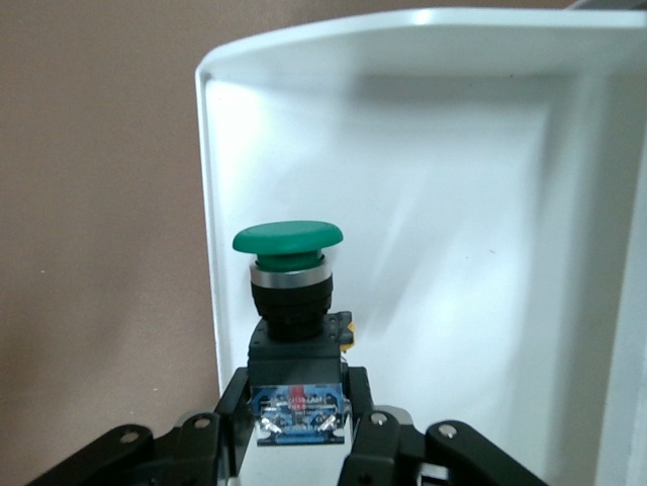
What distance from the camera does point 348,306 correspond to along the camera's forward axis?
19.6 centimetres

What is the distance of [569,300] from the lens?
7.39 inches

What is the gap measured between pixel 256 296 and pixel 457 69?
0.401 feet

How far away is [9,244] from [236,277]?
0.168 meters

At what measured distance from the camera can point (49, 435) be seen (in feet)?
0.886

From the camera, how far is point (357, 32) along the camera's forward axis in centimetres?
12.3

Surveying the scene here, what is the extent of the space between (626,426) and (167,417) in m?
0.270

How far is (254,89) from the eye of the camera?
0.163 m

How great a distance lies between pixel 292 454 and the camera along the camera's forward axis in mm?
222

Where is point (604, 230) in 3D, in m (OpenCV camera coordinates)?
(0.124, -0.006, 0.173)

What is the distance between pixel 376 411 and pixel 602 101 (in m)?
0.160

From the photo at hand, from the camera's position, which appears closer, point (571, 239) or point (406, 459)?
point (406, 459)

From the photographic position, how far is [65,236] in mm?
247

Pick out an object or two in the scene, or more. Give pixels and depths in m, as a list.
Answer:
- green cap (289,238): 0.132 m

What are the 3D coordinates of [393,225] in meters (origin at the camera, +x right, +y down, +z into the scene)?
(0.032, -0.009, 0.184)

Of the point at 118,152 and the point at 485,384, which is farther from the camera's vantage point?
the point at 118,152

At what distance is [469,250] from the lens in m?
0.188

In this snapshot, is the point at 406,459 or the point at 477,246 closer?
the point at 406,459
